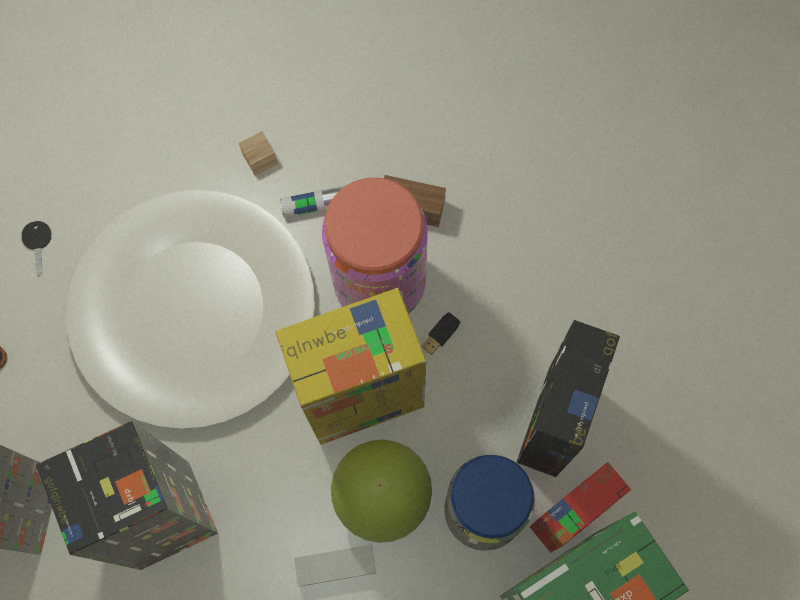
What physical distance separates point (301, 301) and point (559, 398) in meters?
0.280

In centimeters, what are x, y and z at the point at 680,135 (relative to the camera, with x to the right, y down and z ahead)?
(26.5, -15.6, 103.3)

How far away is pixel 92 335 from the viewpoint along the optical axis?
38.25 inches

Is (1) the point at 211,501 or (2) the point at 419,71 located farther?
(2) the point at 419,71

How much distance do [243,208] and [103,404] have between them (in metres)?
0.216

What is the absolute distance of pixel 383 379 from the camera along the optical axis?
80.0cm

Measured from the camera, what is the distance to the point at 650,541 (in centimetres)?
76.0

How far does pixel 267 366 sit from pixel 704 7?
0.552m

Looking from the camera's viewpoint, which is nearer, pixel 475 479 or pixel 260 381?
pixel 475 479

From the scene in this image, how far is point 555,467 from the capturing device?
0.899 metres

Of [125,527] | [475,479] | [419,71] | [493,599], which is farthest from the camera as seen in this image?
[419,71]

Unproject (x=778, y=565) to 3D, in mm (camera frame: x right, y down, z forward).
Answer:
(318, 223, 918)

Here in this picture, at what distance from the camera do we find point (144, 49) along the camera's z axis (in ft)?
3.499

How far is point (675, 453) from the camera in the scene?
94.6 cm

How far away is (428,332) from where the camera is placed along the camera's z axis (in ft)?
3.217

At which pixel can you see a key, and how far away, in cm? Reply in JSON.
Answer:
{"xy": [36, 240], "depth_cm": 100.8}

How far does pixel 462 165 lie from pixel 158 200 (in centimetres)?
28.4

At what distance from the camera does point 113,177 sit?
102.8cm

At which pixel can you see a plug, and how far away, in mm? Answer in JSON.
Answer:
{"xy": [441, 332], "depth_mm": 971}
